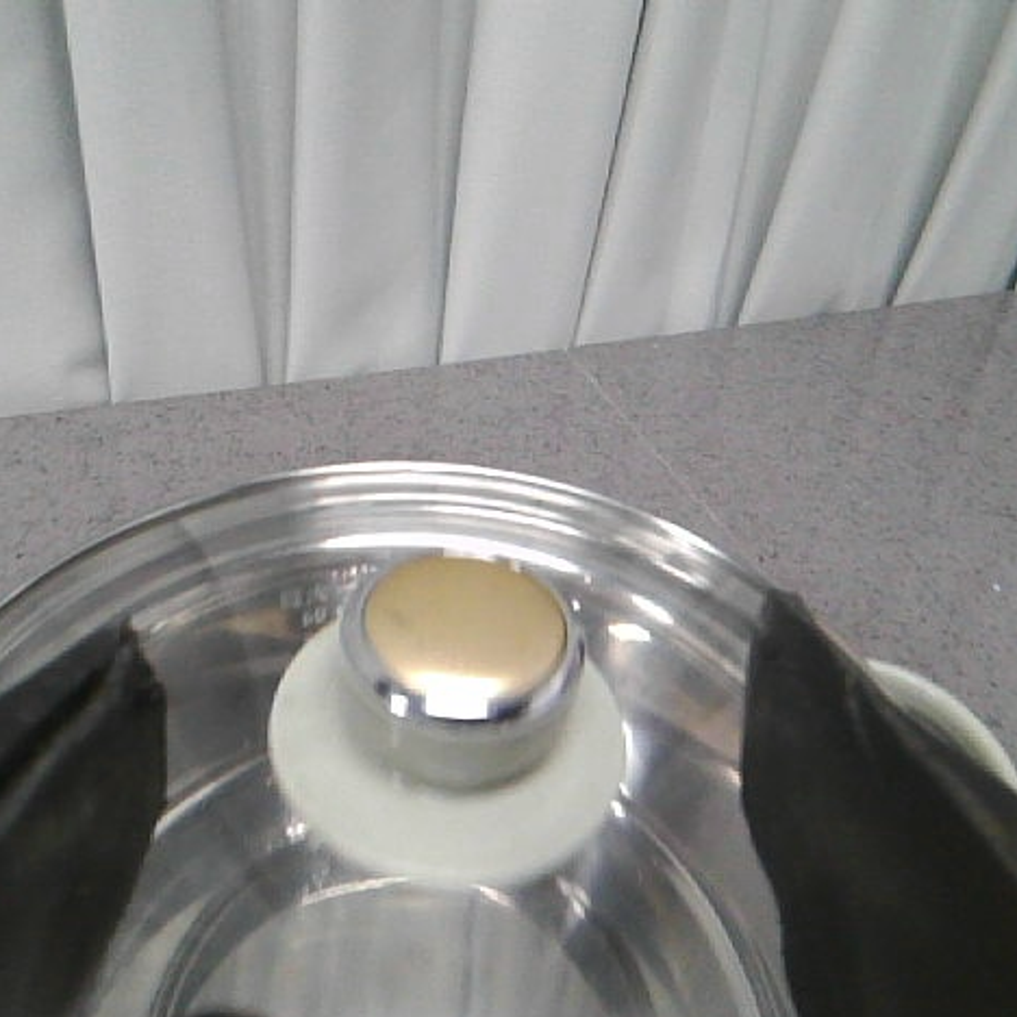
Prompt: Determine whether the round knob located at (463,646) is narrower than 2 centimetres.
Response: No

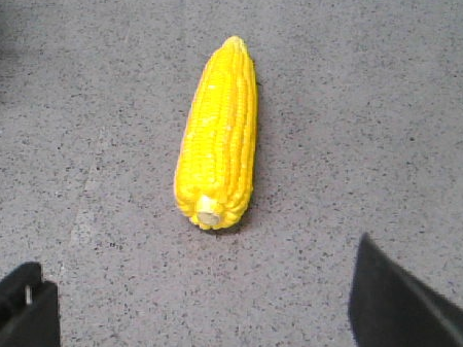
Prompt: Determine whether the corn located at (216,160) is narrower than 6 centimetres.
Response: Yes

